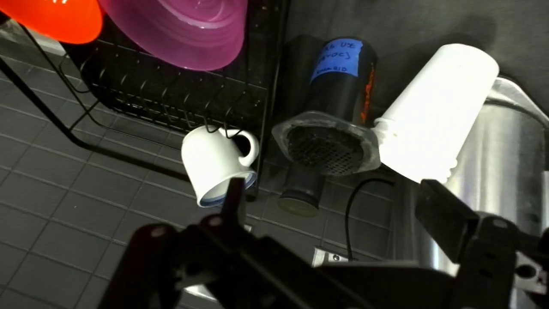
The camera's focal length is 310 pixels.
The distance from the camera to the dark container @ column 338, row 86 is 11.4 inches.
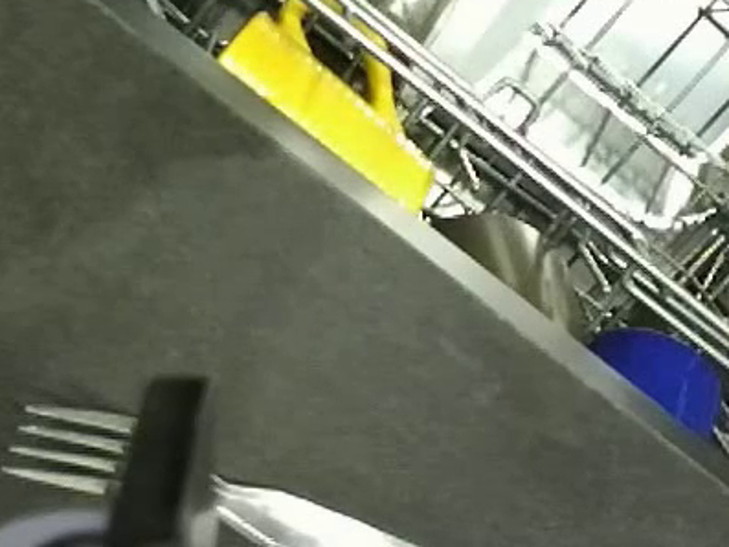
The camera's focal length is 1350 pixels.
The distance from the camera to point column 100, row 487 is 14.5 inches.
